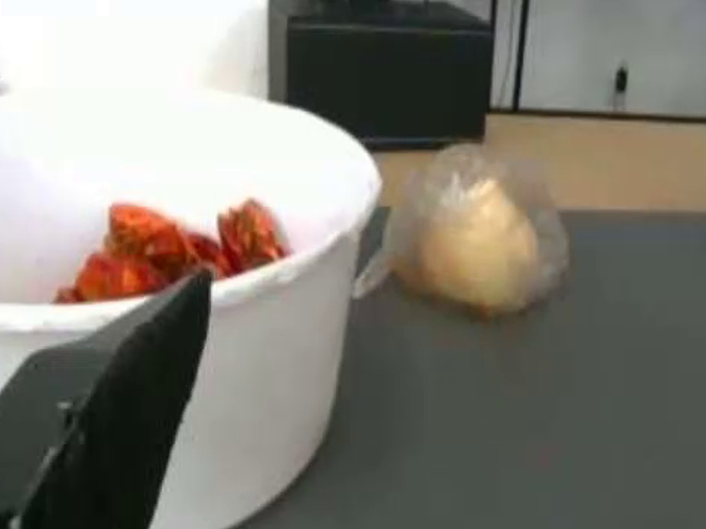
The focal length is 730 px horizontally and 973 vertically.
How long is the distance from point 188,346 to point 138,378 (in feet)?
0.061

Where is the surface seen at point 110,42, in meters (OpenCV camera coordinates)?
(-0.255, -0.177, 0.806)

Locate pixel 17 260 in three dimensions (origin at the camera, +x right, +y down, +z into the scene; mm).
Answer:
(-176, -1, 400)

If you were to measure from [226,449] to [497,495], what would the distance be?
0.388ft

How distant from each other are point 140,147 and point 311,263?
20.2cm

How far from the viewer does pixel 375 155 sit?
696 mm

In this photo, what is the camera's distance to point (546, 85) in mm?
3220

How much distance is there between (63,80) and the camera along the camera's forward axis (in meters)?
0.811

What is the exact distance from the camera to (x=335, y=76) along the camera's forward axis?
677mm

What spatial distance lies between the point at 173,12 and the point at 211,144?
0.413 metres

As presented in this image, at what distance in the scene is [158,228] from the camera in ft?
1.373

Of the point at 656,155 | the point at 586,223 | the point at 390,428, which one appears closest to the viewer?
the point at 390,428

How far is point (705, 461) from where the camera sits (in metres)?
0.329

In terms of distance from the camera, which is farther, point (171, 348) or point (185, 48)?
point (185, 48)

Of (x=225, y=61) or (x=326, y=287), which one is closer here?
(x=326, y=287)

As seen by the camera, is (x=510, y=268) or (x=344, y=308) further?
(x=510, y=268)

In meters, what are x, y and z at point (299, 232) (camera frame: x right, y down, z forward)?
(-0.027, -0.013, 0.401)

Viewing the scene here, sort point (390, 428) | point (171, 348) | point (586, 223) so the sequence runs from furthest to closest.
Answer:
point (586, 223)
point (390, 428)
point (171, 348)

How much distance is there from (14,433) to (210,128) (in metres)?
0.349

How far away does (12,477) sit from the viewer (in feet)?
0.284

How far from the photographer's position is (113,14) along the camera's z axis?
0.798 metres

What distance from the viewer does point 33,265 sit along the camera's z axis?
40.7 cm

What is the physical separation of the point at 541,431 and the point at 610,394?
0.054 meters
